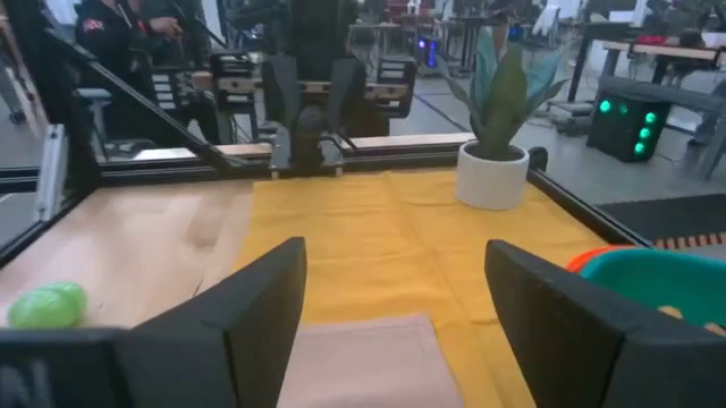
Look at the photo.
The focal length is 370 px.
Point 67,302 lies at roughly 318 mm from the camera.
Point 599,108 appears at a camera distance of 3164 mm.
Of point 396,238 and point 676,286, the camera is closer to point 676,286.
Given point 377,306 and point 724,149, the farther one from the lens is point 724,149.
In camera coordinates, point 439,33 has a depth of 4278 mm.
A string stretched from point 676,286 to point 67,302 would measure 486 mm.
